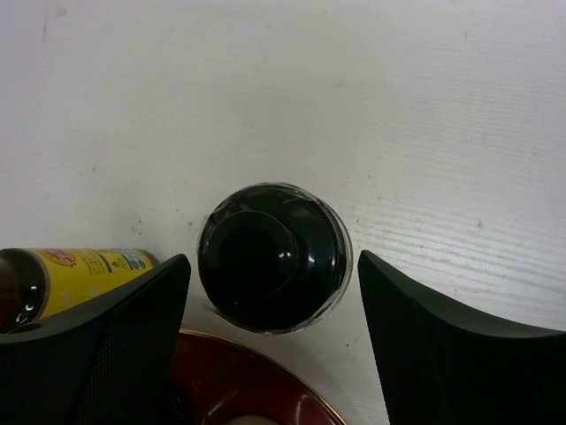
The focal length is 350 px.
Input: Roughly how much farther back than pixel <468, 405> is pixel <230, 96>, in millimeters? Digits only.
Output: 194
Input: Is pixel <496, 274> less than 100mm out from the lens? Reply YES or NO.
Output: NO
Input: Depth check: which is nearer the camera, pixel <153, 363> or pixel <240, 129>?
Output: pixel <153, 363>
Input: Along the viewing direction, how far away is pixel <305, 371>, in millimeters? Digits only.
Output: 224
Input: Tell me the distance from the viewpoint to pixel <341, 87>. (in millimeters) Digits only.
Output: 246
Input: What's the length of the vector from pixel <305, 371> to pixel <468, 405>, in millimeters? Digits only.
Output: 174
